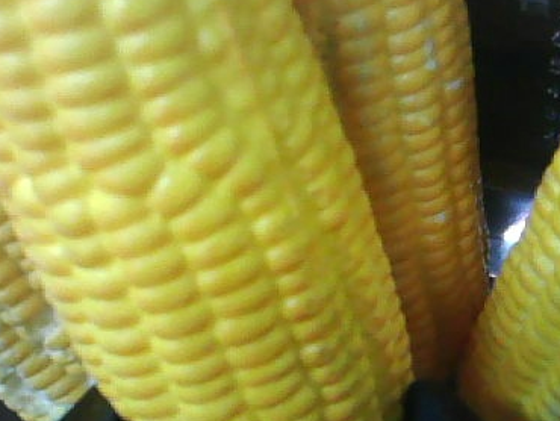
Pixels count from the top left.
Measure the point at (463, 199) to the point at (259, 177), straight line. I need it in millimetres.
roughly 57mm
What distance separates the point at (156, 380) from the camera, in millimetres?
roughly 90mm
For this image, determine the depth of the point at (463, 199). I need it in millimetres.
roughly 129mm
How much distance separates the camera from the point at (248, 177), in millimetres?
roughly 81mm
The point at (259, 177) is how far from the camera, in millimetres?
roughly 82mm
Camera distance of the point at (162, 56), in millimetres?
roughly 73mm
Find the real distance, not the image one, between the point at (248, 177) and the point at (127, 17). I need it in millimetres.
roughly 21mm
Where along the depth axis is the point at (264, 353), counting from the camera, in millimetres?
roughly 86mm
